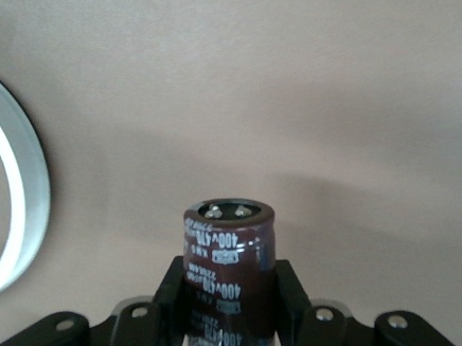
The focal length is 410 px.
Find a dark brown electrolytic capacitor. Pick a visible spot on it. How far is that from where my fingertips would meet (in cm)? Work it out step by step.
Where the fingertips would meet: pixel (233, 293), depth: about 16.4 cm
Dark brown electrolytic capacitor: pixel (227, 267), depth: about 12.6 cm
Forward = object depth - fingertip depth = 12.6 - 16.4 = -3.8 cm
Right of the fingertips: about 0.1 cm
Down from the fingertips: about -2.3 cm
Distance = sqrt(forward^2 + right^2 + down^2) = sqrt((-3.8)^2 + 0.1^2 + (-2.3)^2) = 4.4 cm
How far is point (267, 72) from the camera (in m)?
0.21
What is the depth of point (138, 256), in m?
0.24
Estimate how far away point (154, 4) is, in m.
0.22
